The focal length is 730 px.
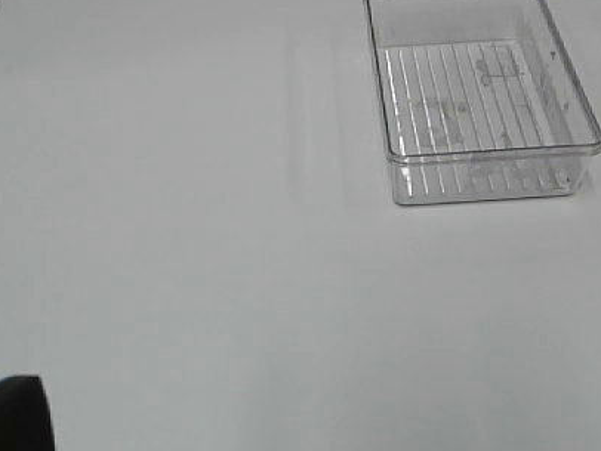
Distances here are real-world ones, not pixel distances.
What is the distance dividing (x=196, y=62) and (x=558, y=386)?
368 mm

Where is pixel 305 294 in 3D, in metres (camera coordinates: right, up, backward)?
(0.003, -0.041, -0.433)

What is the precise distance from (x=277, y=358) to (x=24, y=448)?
11.73 inches

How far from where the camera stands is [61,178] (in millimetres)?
510

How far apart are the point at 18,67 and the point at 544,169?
409 mm

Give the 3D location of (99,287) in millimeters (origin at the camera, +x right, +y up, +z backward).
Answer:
(-120, -37, -447)

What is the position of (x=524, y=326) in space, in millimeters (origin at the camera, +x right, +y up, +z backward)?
(128, -57, -410)

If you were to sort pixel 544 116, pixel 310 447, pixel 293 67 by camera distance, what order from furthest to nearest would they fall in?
pixel 293 67
pixel 544 116
pixel 310 447

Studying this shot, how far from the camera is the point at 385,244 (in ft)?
1.49

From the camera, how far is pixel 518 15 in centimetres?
56.6

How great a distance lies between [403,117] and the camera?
1.747ft

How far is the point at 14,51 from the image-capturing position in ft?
2.00

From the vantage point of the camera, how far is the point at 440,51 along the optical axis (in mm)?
582

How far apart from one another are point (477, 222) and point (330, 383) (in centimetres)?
14.8

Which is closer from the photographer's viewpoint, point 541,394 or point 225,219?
point 541,394

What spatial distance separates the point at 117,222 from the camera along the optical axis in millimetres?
481

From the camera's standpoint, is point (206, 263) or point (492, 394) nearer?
point (492, 394)

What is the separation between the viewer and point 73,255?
1.523ft

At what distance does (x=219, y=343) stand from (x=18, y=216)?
0.17 m

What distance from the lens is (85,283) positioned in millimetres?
450

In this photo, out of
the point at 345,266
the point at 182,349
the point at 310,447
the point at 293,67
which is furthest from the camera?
the point at 293,67

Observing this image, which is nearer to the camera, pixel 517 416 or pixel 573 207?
pixel 517 416

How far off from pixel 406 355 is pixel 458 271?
0.07 metres
